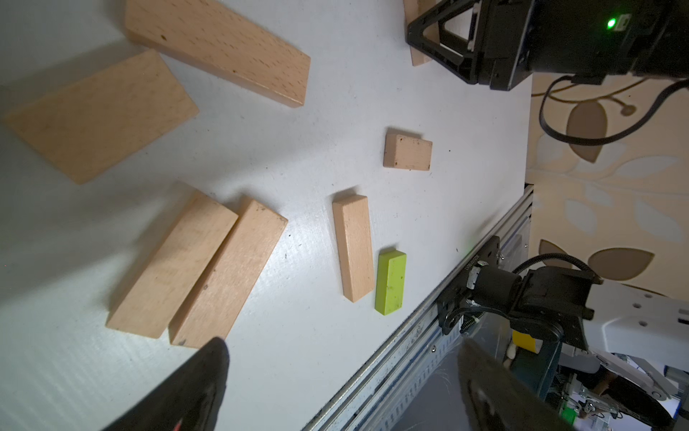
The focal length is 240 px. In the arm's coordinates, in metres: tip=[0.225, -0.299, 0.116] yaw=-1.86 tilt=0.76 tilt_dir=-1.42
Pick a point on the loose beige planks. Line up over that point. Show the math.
Loose beige planks: at (197, 269)
Spot straight below the gripper: (259, 279)
Error right in the picture ≈ -0.034 m
Error up in the picture ≈ 0.015 m
Picture right, in the arm's axes = (cos(yaw), sin(yaw)) = (cos(-1.86), sin(-1.86)) = (-0.285, -0.958)
Picture up, in the arm's axes = (-sin(yaw), cos(yaw)) = (0.958, -0.285)
Move = error right × picture right + error up × picture up = -0.034 × (-0.285, -0.958) + 0.015 × (0.958, -0.285) = (0.024, 0.028) m
Target = tip + move = (0.225, -0.299) + (0.024, 0.028) = (0.249, -0.271) m
Length of the move = √(0.024² + 0.028²) = 0.037 m
Already lined up (within 0.02 m)? 0.037 ≥ 0.02, so no
